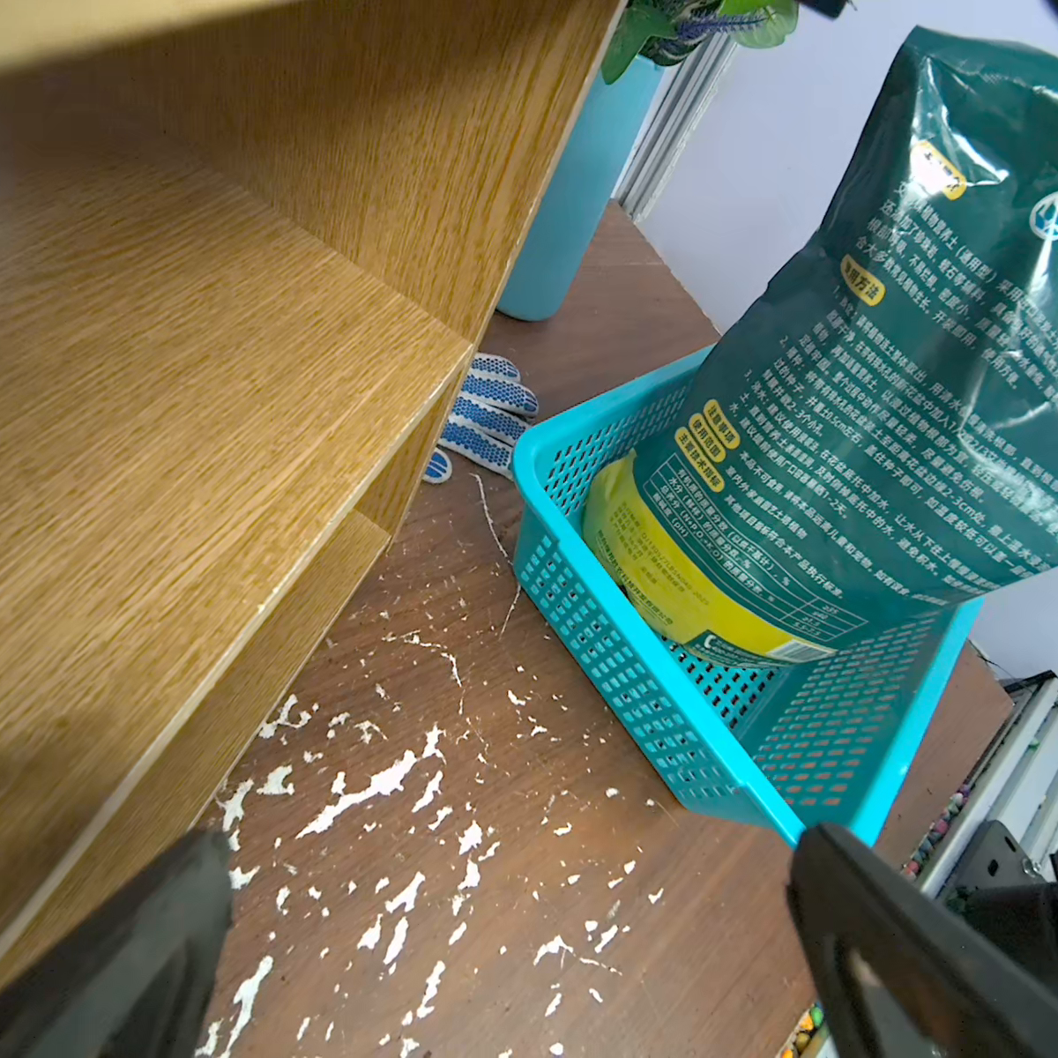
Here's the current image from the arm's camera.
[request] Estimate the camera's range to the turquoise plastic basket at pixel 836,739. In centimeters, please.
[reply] 36.4
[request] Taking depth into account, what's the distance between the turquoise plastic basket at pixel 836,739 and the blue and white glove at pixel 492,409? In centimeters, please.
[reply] 32.3
